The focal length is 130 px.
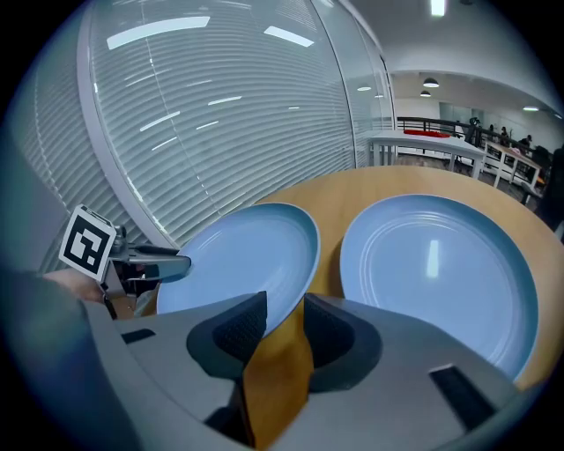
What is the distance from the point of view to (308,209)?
0.302 meters

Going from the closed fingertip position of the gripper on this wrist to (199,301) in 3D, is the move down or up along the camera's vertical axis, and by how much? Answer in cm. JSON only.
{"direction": "down", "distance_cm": 4.5}

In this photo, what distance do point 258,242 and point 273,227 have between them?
3.1 cm

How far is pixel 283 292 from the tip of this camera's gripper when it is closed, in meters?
0.034

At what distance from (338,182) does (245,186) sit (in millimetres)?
289

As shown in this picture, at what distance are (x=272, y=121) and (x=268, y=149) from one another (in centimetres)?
10.4

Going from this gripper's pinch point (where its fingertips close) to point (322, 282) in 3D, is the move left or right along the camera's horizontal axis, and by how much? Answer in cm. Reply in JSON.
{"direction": "right", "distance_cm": 5.5}

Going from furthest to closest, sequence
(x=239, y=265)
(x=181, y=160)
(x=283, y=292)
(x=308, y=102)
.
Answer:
(x=308, y=102), (x=181, y=160), (x=239, y=265), (x=283, y=292)

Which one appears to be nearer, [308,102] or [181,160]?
[181,160]

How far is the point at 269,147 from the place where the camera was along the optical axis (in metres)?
0.426

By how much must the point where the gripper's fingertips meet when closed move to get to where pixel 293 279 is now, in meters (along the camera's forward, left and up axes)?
(0.033, -0.018, -0.006)

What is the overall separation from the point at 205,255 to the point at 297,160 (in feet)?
1.640

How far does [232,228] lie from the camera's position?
0.731 ft

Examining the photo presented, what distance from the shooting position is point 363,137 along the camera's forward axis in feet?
2.939

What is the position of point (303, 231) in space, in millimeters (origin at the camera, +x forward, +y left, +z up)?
(170, -25, -7)

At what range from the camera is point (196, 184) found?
31.5 centimetres

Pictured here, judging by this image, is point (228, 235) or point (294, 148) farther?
point (294, 148)

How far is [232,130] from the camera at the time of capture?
0.329 meters

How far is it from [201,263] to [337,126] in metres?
0.903

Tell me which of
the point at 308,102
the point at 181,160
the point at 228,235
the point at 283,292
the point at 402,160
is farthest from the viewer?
the point at 402,160

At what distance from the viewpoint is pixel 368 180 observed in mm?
325

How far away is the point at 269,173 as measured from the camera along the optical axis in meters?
0.461

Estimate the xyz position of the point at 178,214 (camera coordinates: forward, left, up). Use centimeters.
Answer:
(30.0, 28.1, 3.1)

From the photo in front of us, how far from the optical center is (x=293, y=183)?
548 mm

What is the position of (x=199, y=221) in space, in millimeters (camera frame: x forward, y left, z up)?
(346, 242, 13)

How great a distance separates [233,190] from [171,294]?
0.324 meters

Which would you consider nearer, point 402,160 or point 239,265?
point 239,265
